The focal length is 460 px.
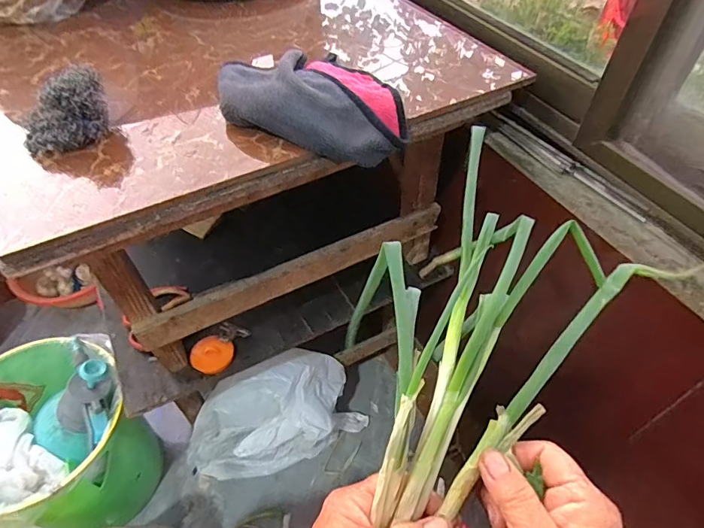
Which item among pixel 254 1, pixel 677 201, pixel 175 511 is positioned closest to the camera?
pixel 677 201

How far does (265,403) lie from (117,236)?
395 millimetres

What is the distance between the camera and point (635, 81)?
0.41 m

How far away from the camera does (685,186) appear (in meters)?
0.41

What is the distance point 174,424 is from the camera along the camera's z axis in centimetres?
89.5

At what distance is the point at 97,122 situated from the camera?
16.62 inches

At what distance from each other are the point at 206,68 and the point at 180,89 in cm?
5.2

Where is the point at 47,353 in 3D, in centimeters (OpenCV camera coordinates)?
(-46.9, 13.7, 70.6)

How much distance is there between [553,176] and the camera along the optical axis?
50.0cm

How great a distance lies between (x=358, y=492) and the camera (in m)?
0.29

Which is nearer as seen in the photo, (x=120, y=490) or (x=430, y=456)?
(x=430, y=456)

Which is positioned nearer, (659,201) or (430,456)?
(430,456)

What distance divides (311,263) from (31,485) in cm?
48.9

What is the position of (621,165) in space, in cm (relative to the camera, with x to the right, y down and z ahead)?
(26.5, -9.6, 45.0)

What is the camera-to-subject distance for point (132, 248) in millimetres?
728

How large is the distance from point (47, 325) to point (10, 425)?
0.43 meters

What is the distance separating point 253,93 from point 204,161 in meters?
0.08

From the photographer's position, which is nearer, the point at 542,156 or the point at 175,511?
the point at 542,156

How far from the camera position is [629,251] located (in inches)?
16.98

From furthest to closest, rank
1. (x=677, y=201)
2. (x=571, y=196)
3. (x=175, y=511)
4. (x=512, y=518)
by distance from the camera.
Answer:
(x=175, y=511) > (x=571, y=196) > (x=677, y=201) > (x=512, y=518)

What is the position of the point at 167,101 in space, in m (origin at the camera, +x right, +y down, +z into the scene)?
(-0.193, -0.170, 0.480)

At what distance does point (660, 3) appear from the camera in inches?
14.39

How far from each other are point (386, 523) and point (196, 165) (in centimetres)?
31.9
